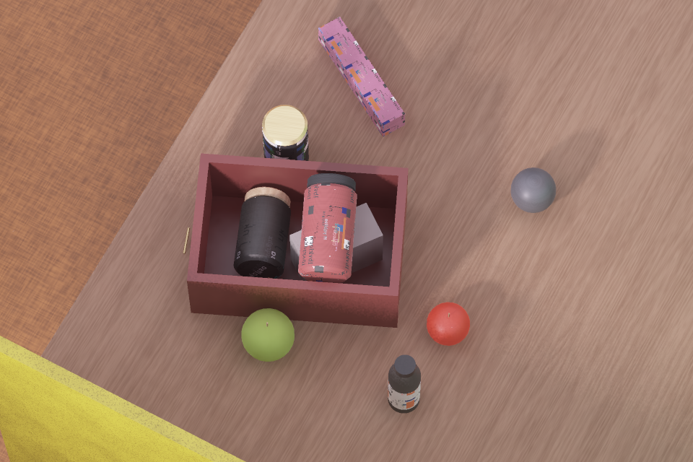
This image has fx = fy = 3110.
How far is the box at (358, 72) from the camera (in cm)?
481.3
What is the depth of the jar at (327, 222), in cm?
442.2
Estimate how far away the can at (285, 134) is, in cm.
455.0
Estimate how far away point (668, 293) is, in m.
4.523
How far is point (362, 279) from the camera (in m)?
4.531
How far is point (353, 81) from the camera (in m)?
4.623
